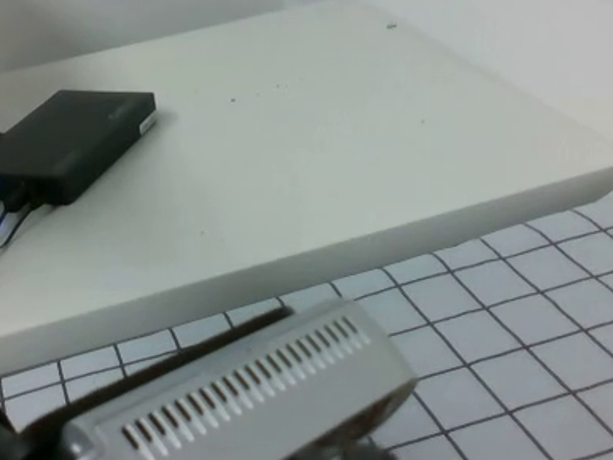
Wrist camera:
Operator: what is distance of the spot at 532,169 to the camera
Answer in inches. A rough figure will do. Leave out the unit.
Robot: 31
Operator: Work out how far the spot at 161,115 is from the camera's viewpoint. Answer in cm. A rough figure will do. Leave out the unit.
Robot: 91
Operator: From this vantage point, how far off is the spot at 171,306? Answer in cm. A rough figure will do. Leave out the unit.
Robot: 66
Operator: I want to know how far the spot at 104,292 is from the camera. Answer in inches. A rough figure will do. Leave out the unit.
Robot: 26
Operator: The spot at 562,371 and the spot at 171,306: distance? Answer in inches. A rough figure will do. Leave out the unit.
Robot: 10
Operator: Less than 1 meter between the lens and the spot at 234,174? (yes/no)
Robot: Yes
